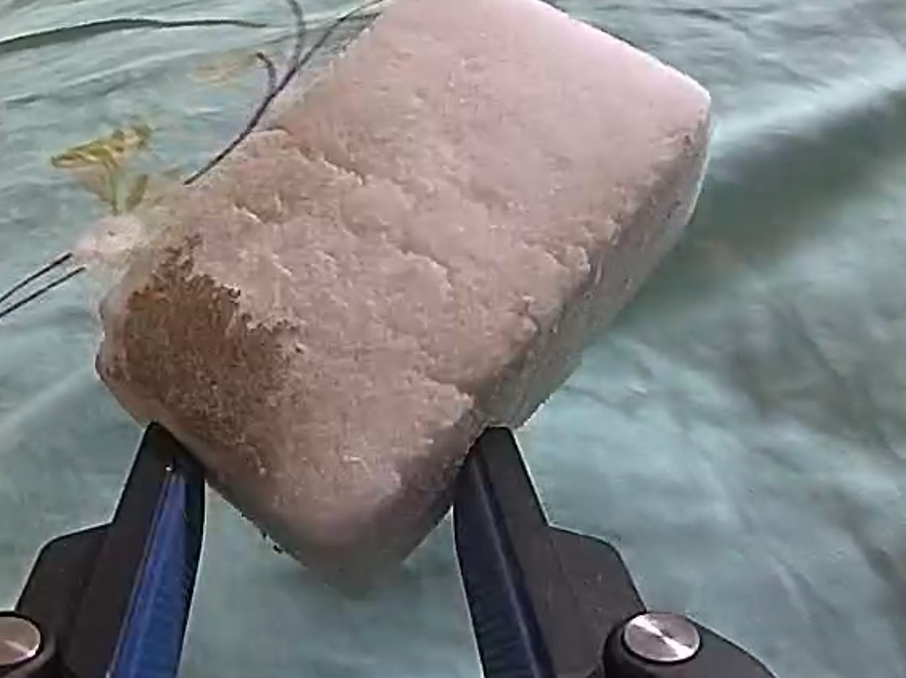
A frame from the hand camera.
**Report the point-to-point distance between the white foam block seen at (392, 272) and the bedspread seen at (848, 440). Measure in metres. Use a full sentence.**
The distance from the white foam block seen at (392, 272) to the bedspread seen at (848, 440) is 0.084 m.

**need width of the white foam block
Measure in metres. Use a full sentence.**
The breadth of the white foam block is about 0.050 m.

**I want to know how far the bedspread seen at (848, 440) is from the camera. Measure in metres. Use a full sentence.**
The bedspread seen at (848, 440) appears at a camera distance of 0.139 m.

